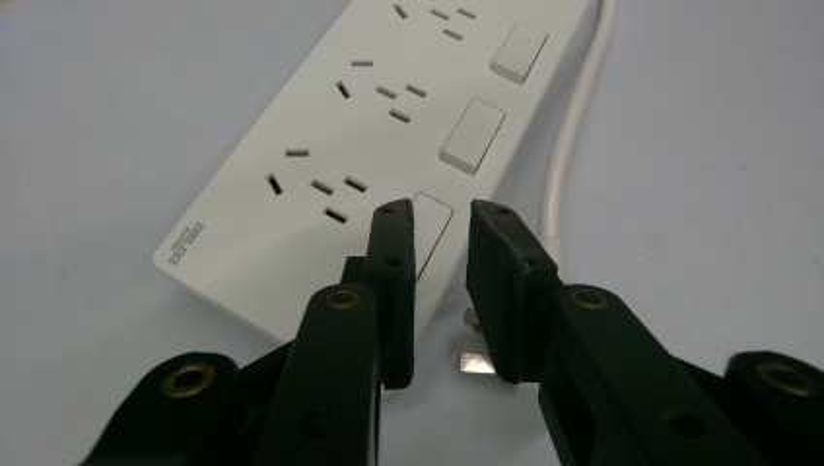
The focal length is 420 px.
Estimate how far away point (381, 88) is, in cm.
15.6
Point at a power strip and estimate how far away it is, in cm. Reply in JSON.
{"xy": [395, 119], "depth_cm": 15.2}
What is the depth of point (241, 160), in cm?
14.3
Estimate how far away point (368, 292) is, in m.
0.08
